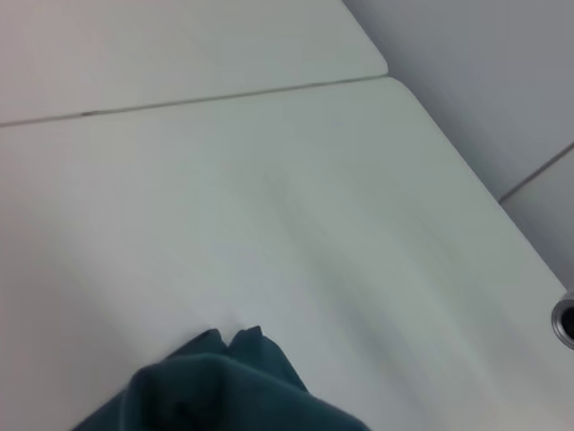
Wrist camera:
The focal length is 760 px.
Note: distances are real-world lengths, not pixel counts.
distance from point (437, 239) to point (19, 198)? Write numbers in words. forty-one centimetres
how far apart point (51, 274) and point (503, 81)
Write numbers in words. fifty-eight centimetres
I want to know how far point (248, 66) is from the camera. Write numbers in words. seventy centimetres
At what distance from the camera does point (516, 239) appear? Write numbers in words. eighty-four centimetres
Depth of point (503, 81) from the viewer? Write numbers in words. eighty-five centimetres
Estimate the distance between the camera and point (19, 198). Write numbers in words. forty-six centimetres
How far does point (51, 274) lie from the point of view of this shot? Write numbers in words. forty-four centimetres
